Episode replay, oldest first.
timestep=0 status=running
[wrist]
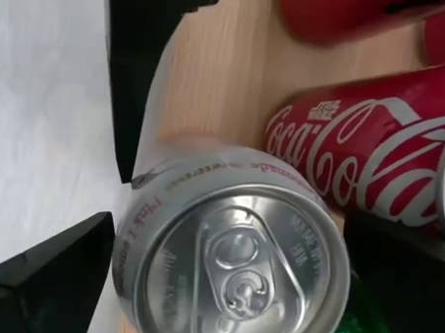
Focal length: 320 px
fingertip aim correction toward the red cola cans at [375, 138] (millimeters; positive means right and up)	[45, 32]
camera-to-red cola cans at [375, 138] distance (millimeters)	99
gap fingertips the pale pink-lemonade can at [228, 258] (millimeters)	25
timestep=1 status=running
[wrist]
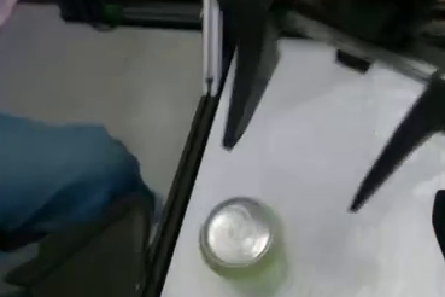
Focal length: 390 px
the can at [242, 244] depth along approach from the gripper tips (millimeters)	152
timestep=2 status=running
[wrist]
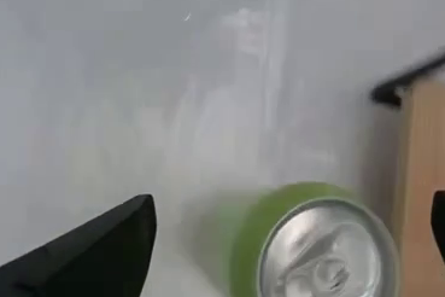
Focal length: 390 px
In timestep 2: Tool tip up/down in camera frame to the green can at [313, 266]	down
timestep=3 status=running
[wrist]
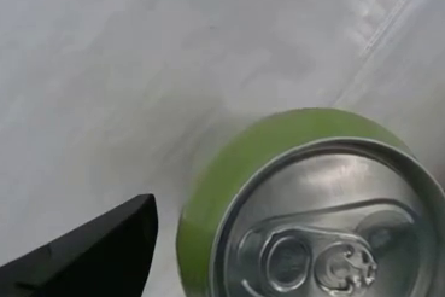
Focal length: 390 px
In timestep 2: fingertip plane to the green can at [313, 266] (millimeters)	21
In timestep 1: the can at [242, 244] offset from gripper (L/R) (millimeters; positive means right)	-22
